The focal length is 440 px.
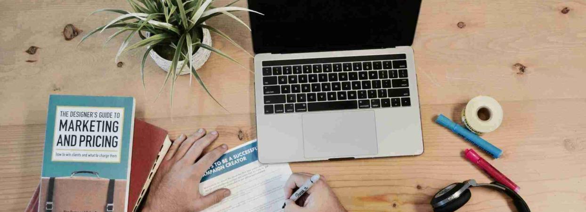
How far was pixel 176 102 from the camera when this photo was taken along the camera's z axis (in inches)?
36.6

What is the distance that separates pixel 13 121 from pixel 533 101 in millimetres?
1098

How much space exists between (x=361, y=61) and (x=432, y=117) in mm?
192

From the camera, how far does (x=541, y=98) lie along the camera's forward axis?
3.03 ft

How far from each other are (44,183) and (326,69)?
59cm

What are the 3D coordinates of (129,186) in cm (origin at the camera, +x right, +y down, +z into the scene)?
(-31, 15, 83)

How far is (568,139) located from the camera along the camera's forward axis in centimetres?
90

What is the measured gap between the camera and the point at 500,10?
972 mm

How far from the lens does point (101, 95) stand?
92 centimetres

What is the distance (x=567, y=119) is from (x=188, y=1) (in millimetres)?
806

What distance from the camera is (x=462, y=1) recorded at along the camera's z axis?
0.98m

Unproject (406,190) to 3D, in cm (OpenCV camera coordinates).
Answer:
(23, 17, 89)

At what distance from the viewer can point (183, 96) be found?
3.06 feet

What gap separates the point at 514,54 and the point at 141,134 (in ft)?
2.63

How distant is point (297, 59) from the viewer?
2.99 feet

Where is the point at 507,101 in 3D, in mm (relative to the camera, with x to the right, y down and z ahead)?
(454, -8, 923)

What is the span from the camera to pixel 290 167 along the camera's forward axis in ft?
2.93

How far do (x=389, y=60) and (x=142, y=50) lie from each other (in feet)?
1.75
